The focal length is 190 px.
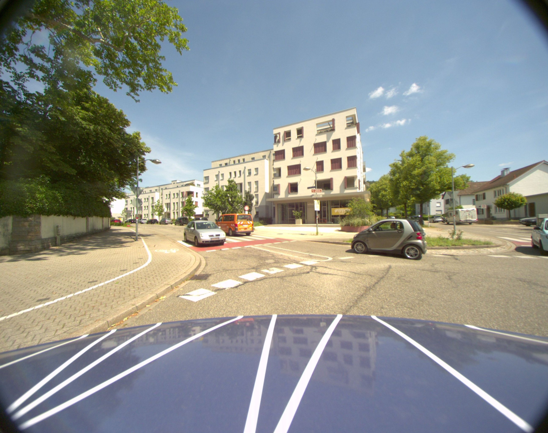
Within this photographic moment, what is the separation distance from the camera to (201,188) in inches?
2352

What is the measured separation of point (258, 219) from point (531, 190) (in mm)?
47841

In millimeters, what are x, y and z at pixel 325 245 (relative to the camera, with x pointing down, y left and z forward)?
(1637, -3081, 11803)

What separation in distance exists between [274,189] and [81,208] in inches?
1269

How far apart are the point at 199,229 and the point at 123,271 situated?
23.0 feet

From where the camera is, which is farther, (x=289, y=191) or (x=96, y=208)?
(x=289, y=191)

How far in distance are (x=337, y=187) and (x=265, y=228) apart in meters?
12.0

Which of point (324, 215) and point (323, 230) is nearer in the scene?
point (323, 230)

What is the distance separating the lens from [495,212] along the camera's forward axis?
37.0 meters

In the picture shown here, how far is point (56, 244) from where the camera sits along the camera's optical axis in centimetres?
1016

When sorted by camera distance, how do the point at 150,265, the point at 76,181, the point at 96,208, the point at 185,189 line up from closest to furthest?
the point at 150,265 → the point at 76,181 → the point at 96,208 → the point at 185,189

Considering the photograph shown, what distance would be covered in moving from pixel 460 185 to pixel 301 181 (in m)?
20.2

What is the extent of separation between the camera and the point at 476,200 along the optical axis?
139 feet

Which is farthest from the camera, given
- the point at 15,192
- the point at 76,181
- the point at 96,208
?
the point at 96,208

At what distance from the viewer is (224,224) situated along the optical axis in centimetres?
1717

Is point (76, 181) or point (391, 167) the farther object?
point (391, 167)

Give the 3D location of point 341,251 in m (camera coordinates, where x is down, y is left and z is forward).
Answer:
(1.65, -3.33, 9.66)

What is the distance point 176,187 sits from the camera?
194 feet

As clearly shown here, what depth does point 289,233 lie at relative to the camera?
18.8 m

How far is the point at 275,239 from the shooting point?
15.1m

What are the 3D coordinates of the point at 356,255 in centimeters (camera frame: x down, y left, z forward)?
(167, -370, 871)

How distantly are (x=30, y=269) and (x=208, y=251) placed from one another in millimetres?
5990

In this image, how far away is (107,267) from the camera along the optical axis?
6.82 m
